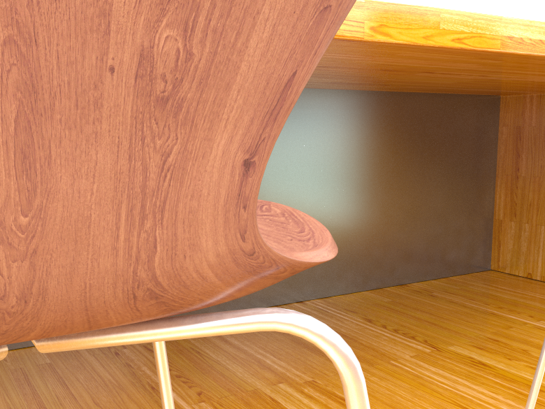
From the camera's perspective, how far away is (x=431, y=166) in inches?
73.2

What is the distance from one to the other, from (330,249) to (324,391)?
2.64ft

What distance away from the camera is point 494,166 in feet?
6.59

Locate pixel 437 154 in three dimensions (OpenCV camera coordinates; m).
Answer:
(0.49, -0.15, 1.87)

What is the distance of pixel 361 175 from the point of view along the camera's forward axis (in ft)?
5.64

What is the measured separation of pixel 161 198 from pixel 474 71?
1029 mm

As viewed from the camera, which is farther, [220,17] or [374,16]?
[374,16]

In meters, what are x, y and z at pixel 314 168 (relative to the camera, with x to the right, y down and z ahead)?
(0.11, -0.09, 1.63)

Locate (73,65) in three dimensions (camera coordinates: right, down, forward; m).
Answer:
(-0.07, -0.05, 0.22)

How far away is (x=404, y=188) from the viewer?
181 centimetres

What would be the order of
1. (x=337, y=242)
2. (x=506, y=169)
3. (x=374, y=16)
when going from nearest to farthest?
(x=374, y=16)
(x=337, y=242)
(x=506, y=169)

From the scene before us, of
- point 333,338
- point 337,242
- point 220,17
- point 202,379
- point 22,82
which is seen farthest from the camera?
point 337,242

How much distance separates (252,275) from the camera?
295mm

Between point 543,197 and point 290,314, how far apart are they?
1758 millimetres

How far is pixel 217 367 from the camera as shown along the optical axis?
119 cm

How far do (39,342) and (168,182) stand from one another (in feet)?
0.42

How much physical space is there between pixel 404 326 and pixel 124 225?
1.30 metres

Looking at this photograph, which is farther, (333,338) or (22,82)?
(333,338)

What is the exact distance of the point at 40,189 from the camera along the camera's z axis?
0.22m

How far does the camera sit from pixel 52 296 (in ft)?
0.79

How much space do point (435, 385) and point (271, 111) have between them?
968mm

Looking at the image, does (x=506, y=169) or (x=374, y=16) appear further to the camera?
(x=506, y=169)

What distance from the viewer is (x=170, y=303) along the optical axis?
280 millimetres
